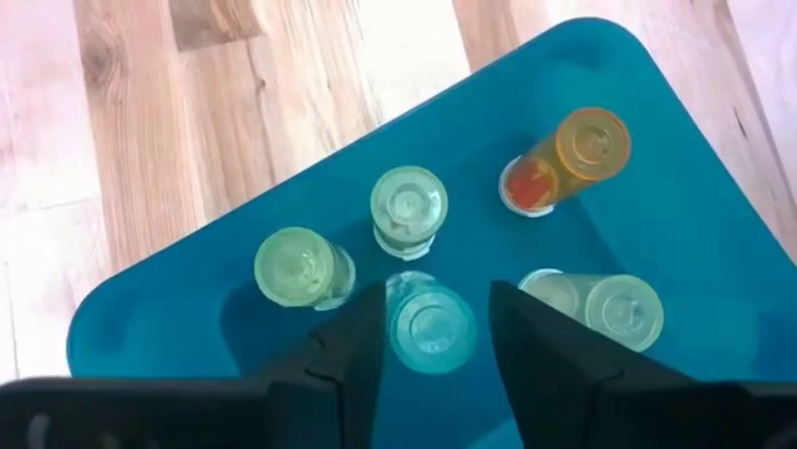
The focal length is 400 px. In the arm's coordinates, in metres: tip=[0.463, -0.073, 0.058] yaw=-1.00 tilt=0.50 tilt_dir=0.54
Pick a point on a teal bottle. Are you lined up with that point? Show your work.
Teal bottle: at (429, 326)
Spot straight below the gripper: (438, 294)
Gap right in the picture ≈ -0.002 m
Gap up in the picture ≈ -0.008 m
Picture right, in the arm's axes = (cos(yaw), sin(yaw)) = (cos(-1.00), sin(-1.00)) = (0.540, -0.841)
Picture up, in the arm's axes = (-sin(yaw), cos(yaw)) = (0.841, 0.540)
Move = gap right × picture right + gap up × picture up = -0.002 × (0.540, -0.841) + (-0.008) × (0.841, 0.540) = (-0.008, -0.003) m
New position = tip + move = (0.463, -0.073) + (-0.008, -0.003) = (0.455, -0.076) m
Length of the move = √((-0.008)² + (-0.003)²) = 0.009 m
Lined up (within 0.02 m)? 0.009 < 0.02, so yes
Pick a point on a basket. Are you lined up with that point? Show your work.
Basket: at (697, 225)
Spot straight below the gripper: (438, 294)
Gap right in the picture ≈ 0.092 m
Gap up in the picture ≈ 0.023 m
Picture right, in the arm's axes = (cos(yaw), sin(yaw)) = (cos(-1.00), sin(-1.00)) = (0.540, -0.841)
Picture up, in the arm's axes = (-sin(yaw), cos(yaw)) = (0.841, 0.540)
Move = gap right × picture right + gap up × picture up = 0.092 × (0.540, -0.841) + 0.023 × (0.841, 0.540) = (0.069, -0.065) m
New position = tip + move = (0.463, -0.073) + (0.069, -0.065) = (0.532, -0.138) m
Length of the move = √(0.069² + (-0.065)²) = 0.095 m
Lined up (within 0.02 m)? 0.095 ≥ 0.02, so no
